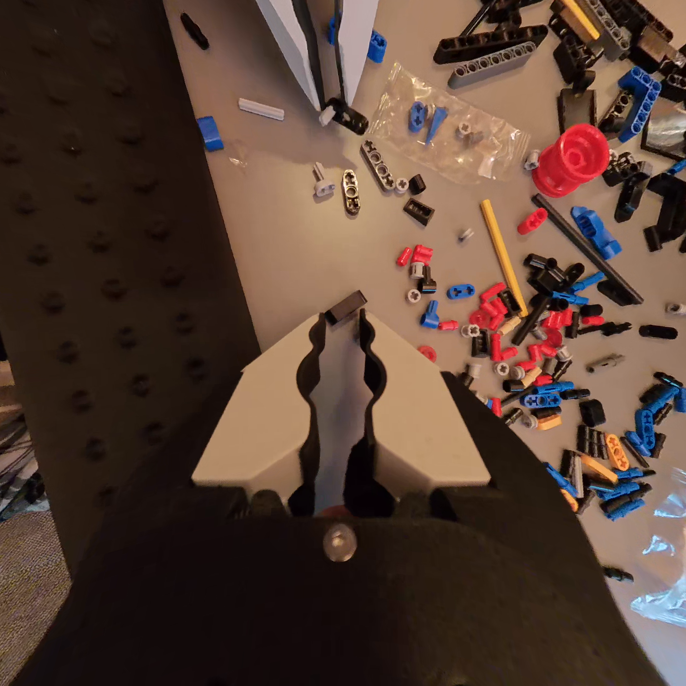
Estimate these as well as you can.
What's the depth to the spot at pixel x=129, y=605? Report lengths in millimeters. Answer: 42
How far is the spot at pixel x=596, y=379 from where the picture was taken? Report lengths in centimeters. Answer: 17.7
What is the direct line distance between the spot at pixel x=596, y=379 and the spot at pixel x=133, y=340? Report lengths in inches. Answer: 10.0
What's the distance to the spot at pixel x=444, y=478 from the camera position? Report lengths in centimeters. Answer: 6.4
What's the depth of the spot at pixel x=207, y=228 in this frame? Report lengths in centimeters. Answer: 13.6
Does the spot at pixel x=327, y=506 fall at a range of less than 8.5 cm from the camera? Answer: no
